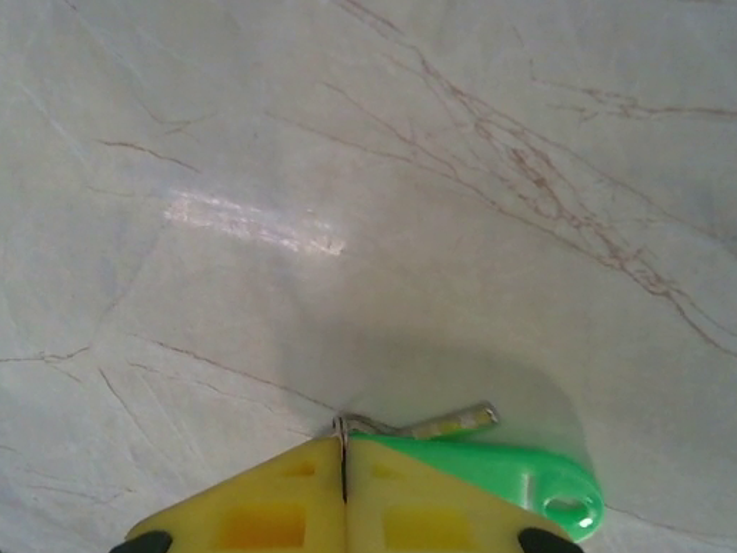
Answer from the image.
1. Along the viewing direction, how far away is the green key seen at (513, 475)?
The green key seen at (513, 475) sits about 9.5 centimetres away.
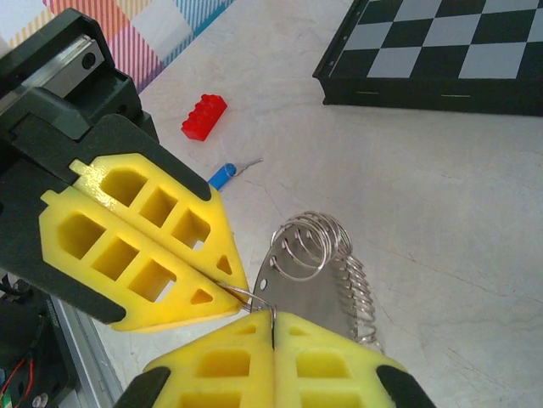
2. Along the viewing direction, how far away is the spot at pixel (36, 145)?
The spot at pixel (36, 145) sits about 9.0 centimetres away.
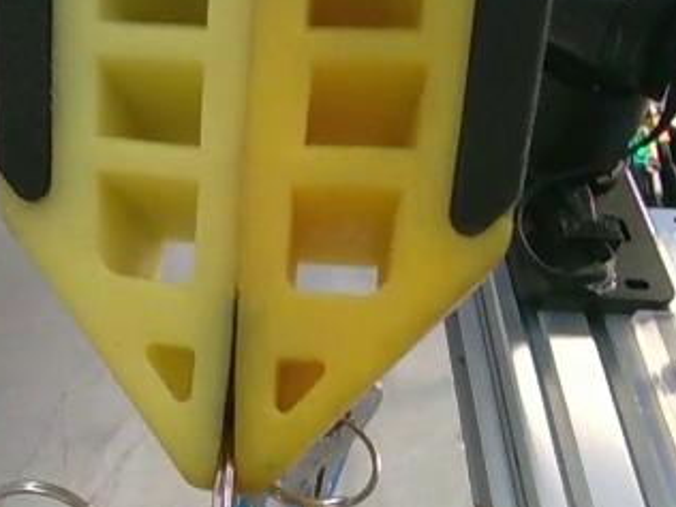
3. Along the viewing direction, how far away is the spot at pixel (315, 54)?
The spot at pixel (315, 54) sits about 7.8 centimetres away.
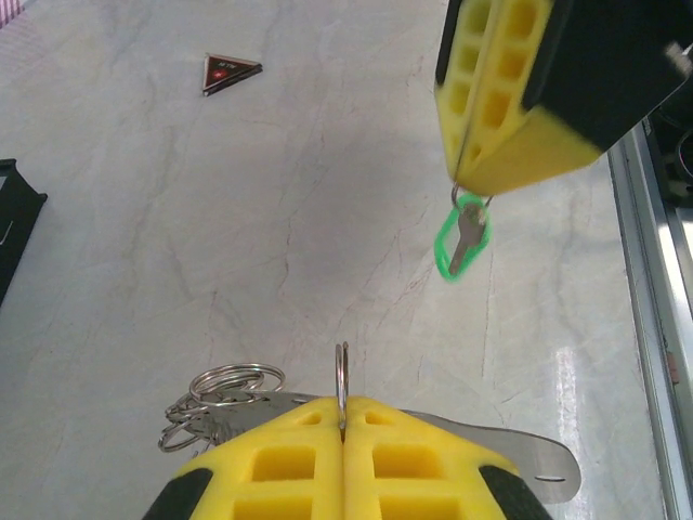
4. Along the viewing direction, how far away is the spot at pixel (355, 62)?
The spot at pixel (355, 62) sits about 45.5 centimetres away.
